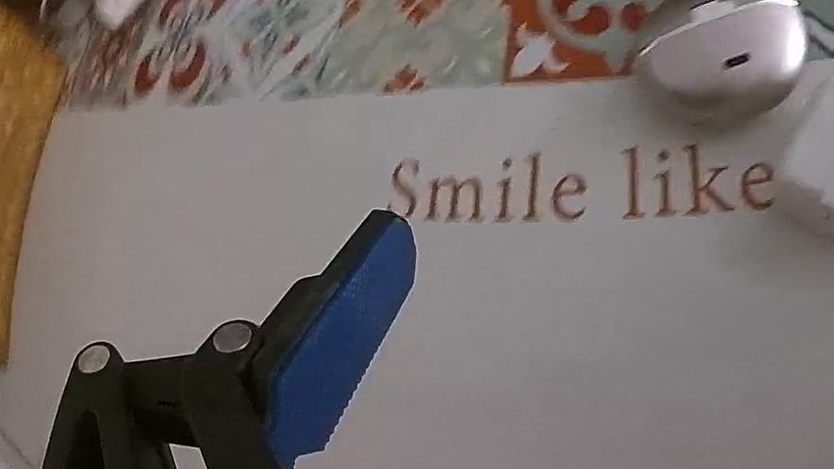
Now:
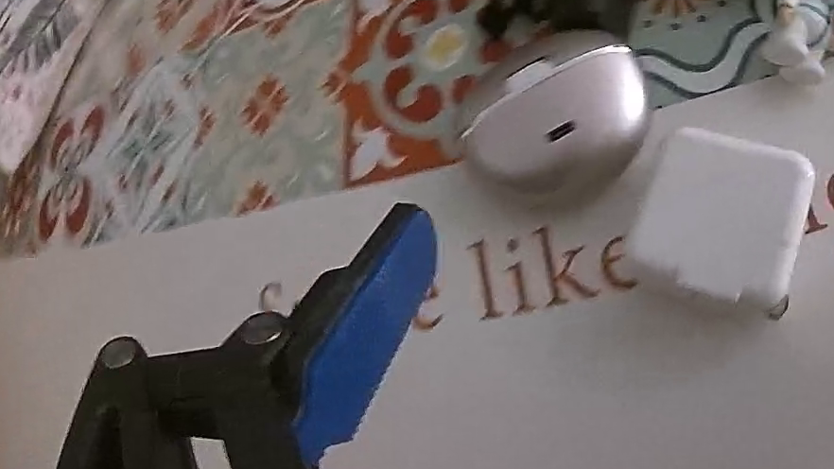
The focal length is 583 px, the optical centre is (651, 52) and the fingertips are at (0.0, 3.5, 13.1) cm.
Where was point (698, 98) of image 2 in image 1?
out of view
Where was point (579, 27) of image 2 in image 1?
out of view
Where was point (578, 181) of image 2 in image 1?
[737, 108]
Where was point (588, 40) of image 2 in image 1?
out of view
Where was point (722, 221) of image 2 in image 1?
out of view
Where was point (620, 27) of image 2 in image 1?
out of view
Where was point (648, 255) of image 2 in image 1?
[798, 176]
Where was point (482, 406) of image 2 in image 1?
[612, 294]
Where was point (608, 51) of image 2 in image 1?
[780, 2]
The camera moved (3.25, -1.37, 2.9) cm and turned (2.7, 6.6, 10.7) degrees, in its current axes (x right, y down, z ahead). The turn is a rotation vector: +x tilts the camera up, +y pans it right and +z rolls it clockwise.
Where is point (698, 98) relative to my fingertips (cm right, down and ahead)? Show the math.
Match in image 1: out of view, so can't triangulate
Depth ≈ 19.4 cm
Right of the camera = (x - centre x) × depth / focal length = (698 - 651) × 19.4 / 583 = 1.6 cm
Down from the camera = (y - centre y) × depth / focal length = (98 - 52) × 19.4 / 583 = 1.5 cm
Offset = (right, down, depth) - fingertips = (1.6, 1.5, 19.4) - (0.0, 3.5, 13.1) = (1.6, -2.0, 6.3) cm
Would closing now pinch that exact spot? no
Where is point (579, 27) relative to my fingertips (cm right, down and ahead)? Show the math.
Match in image 1: out of view, so can't triangulate
Depth ≈ 18.7 cm
Right of the camera = (x - centre x) × depth / focal length = (579 - 651) × 18.7 / 583 = -2.3 cm
Down from the camera = (y - centre y) × depth / focal length = (27 - 52) × 18.7 / 583 = -0.8 cm
Offset = (right, down, depth) - fingertips = (-2.3, -0.8, 18.7) - (0.0, 3.5, 13.1) = (-2.3, -4.3, 5.6) cm
Would closing now pinch that exact spot? no
